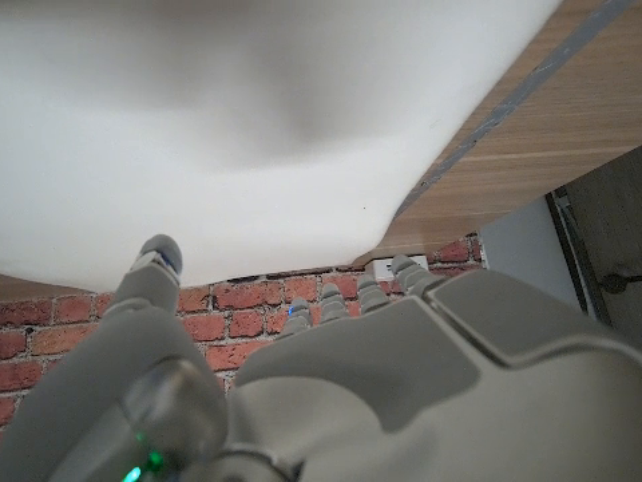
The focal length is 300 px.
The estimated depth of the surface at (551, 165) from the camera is 0.390 meters.
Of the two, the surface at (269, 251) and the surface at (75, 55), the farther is the surface at (269, 251).
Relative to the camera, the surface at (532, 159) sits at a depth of 0.369 meters.
